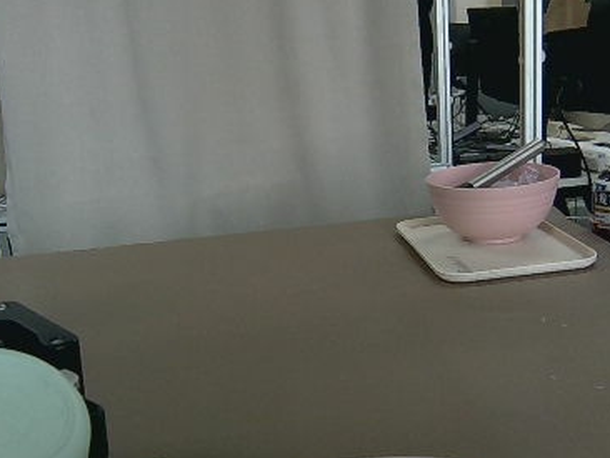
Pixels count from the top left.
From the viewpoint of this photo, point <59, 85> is one hundred eighty-five centimetres away.
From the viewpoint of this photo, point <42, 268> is one hundred twenty-five centimetres away.
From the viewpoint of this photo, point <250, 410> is seventy-two centimetres away.
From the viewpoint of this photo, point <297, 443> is sixty-five centimetres away.
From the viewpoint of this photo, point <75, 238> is one hundred ninety-three centimetres away.
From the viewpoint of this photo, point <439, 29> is one hundred ninety-two centimetres away.
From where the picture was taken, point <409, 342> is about eighty-four centimetres away.
